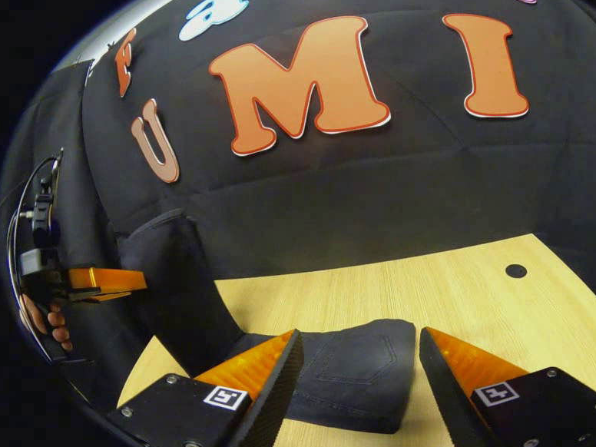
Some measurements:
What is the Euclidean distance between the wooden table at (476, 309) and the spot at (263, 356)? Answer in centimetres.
44.9
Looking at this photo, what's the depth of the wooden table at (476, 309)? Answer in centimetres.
35.9
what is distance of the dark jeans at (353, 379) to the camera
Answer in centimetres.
29.9
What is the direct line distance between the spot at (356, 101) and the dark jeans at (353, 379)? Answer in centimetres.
55.5
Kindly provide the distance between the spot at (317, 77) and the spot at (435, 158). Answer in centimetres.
31.3
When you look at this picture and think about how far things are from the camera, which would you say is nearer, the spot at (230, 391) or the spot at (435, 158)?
spot at (230, 391)
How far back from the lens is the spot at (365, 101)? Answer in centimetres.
41.6
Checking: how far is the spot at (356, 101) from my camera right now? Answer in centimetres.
42.1
